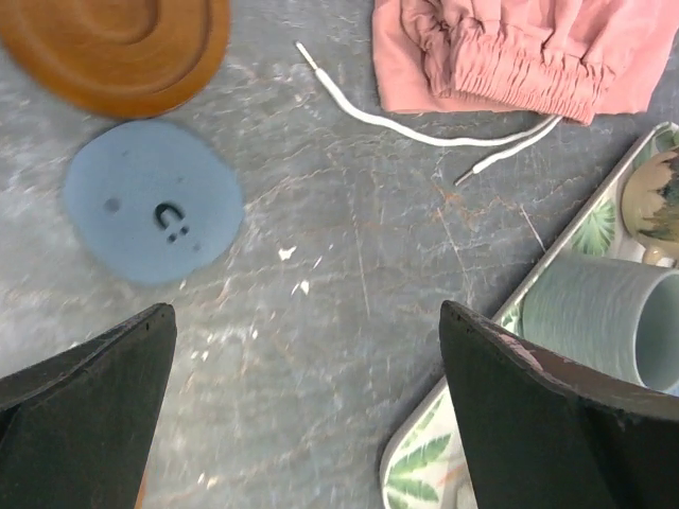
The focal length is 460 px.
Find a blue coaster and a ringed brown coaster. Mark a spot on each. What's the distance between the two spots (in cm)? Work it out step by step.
Blue coaster: pixel (152, 190), depth ≈ 23.7 cm
Ringed brown coaster: pixel (123, 55), depth ≈ 21.6 cm
Gap across the image ≈ 6.1 cm
Depth gap = 23.7 − 21.6 = 2.1 cm
Total distance = √(gap across the image² + depth gap²) = √(6.1² + 2.1²) = 6.5 cm
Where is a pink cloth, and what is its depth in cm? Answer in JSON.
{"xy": [555, 57], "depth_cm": 28.6}
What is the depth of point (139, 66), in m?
0.220
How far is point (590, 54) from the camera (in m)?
0.299
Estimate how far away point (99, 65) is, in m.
0.212
